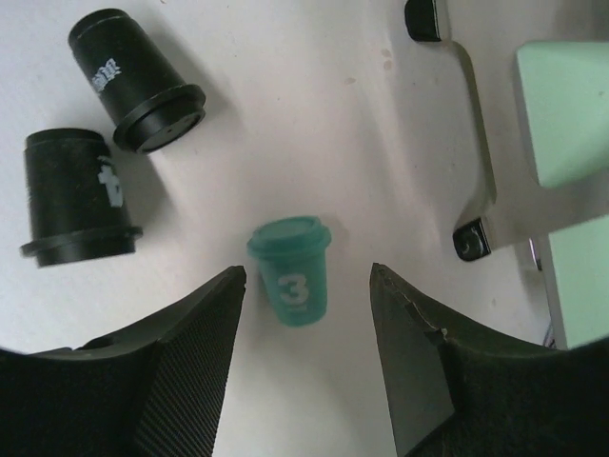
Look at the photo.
In this image, the depth of the spot at pixel (307, 384) is roughly 18.9 centimetres.
Out of the teal capsule located at (289, 276) and the spot at pixel (422, 76), closest to the camera is the teal capsule located at (289, 276).
The z-distance from the camera to the spot at pixel (89, 60) is 11.9 centimetres.
In this photo, of the spot at pixel (395, 89) and the spot at pixel (259, 59), the one closer to the camera is the spot at pixel (259, 59).
From the viewpoint of this photo, the spot at pixel (332, 174) is 18.6 centimetres away.
From the lens, the spot at pixel (206, 279) is about 16.2 centimetres away.
The direct distance between the spot at pixel (395, 89) and the teal capsule located at (289, 276) works out to 11.9 centimetres.
